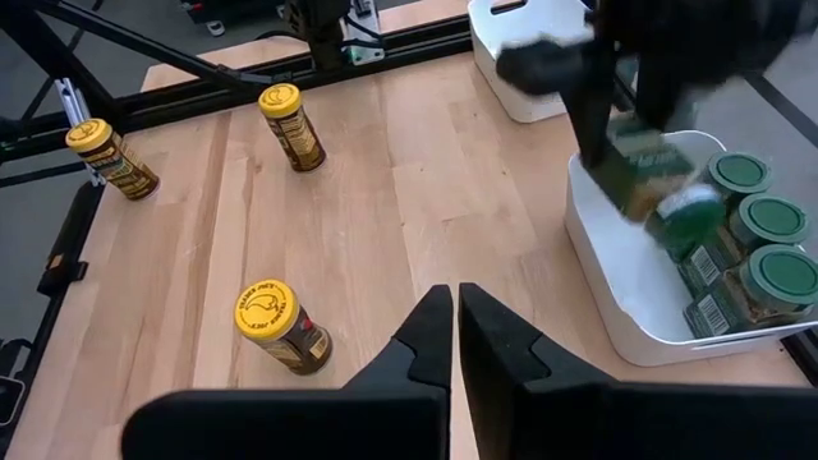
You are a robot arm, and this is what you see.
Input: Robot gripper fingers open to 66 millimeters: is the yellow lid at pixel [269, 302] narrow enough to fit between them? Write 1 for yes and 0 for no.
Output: 1
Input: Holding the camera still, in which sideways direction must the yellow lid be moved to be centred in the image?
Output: Right.
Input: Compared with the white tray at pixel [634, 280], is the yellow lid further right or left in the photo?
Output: Left.
